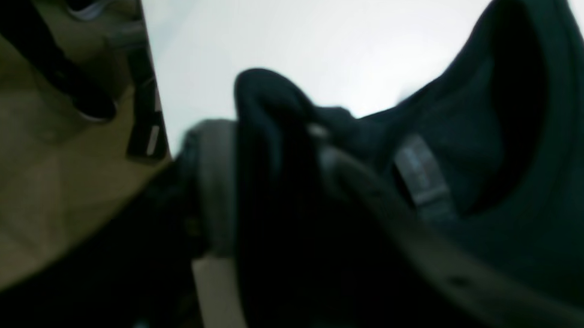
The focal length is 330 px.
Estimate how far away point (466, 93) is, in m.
0.184
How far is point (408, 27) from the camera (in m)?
0.229
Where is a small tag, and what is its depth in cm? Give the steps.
Position in the image: (423, 182)
Edges: (404, 139), (443, 219)
Size in the image = √((443 − 404)² + (219 − 139)²) = 89 px
Physical size ≈ 4.6 cm
Distance from the camera = focal length × physical size / size in the image = 330 × 4.6 / 89 = 17.1 cm
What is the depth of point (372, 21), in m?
0.231
